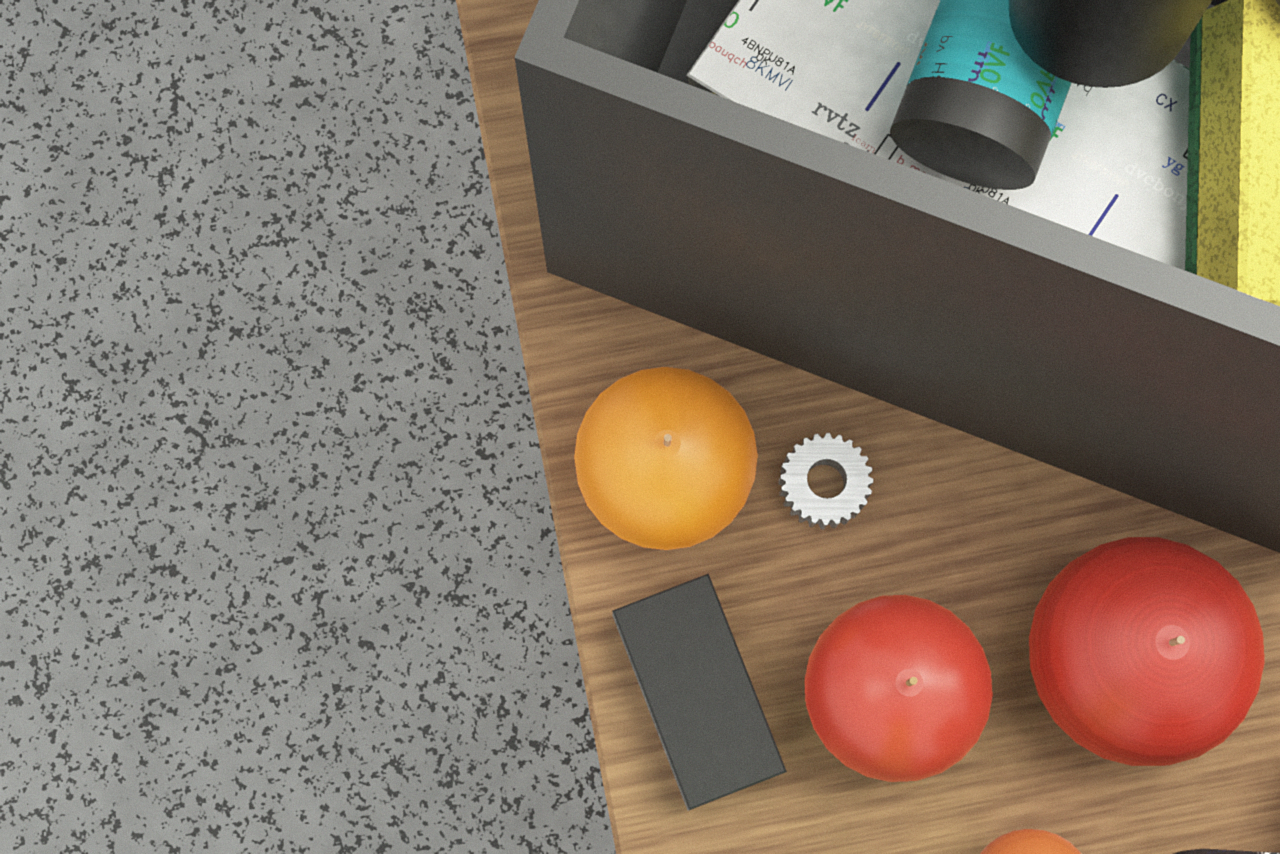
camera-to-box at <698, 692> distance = 28 inches
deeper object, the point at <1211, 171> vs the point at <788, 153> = The point at <1211, 171>
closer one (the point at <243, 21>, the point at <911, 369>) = The point at <911, 369>
